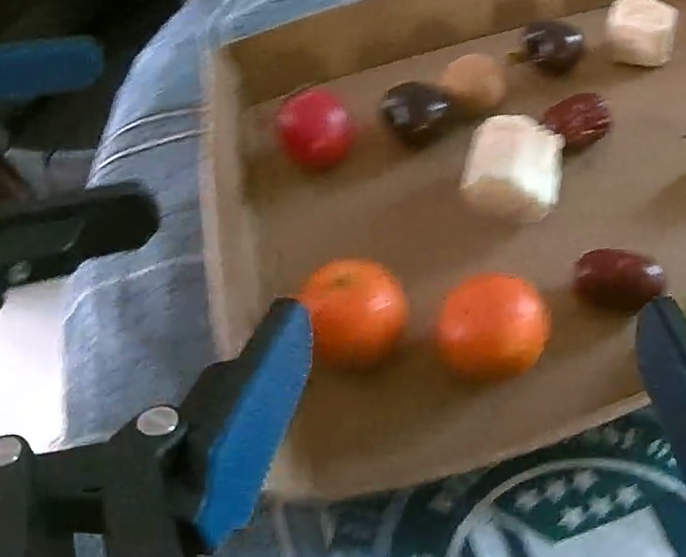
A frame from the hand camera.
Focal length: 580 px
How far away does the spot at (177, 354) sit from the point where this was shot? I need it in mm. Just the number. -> 211
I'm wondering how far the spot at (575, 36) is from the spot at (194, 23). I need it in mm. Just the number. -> 218
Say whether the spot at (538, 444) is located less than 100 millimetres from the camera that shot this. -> Nope
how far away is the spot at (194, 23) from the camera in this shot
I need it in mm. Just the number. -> 311
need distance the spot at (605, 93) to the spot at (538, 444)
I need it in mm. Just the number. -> 164
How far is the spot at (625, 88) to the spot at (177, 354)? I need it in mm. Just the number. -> 217
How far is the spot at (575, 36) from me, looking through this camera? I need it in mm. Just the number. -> 218
